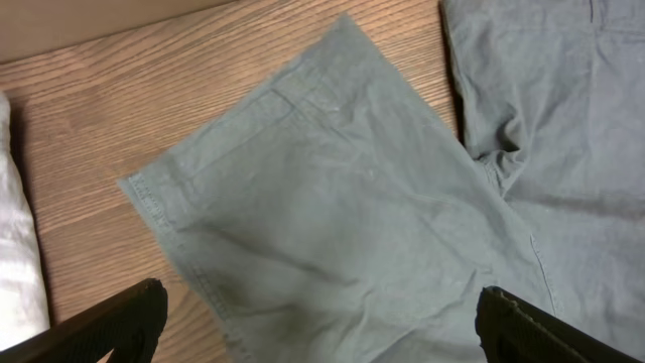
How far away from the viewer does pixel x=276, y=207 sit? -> 31.9 cm
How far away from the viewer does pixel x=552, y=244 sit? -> 33.1 cm
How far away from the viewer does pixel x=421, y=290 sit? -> 32.1 cm
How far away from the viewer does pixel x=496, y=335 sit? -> 8.5 cm
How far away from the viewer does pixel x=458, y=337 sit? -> 32.0 cm
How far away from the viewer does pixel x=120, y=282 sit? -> 30.7 cm
